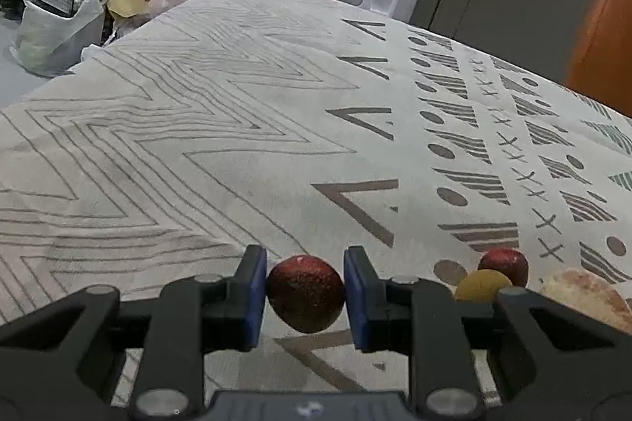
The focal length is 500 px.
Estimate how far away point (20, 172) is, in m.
0.192
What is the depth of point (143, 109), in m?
0.255
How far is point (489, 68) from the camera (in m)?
0.460
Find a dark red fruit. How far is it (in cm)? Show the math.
Pixel: (307, 302)
Edges: (279, 318), (331, 266)
Apparent span = √((331 − 279)² + (318 − 266)²) = 74 px
True span ≈ 2.0 cm
Depth = focal length × true span ÷ apparent span = 500 × 2.0 ÷ 74 = 13.5 cm
